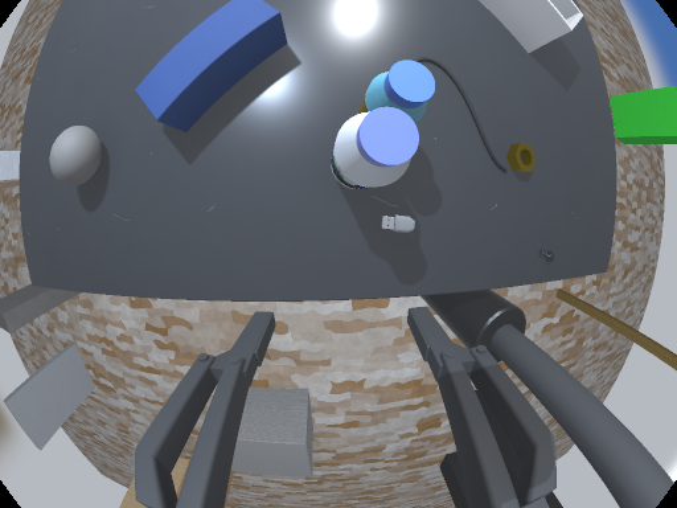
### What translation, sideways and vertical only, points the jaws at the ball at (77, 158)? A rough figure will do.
0.28 m to the left, 0.13 m up

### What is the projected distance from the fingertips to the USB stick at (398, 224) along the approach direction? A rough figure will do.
~0.12 m

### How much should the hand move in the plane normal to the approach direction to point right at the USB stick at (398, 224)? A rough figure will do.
0.06 m to the right, 0.03 m up

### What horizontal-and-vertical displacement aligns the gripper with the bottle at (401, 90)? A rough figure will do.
0.04 m to the right, 0.13 m up

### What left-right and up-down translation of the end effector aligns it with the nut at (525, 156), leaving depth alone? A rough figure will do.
0.22 m to the right, 0.11 m up

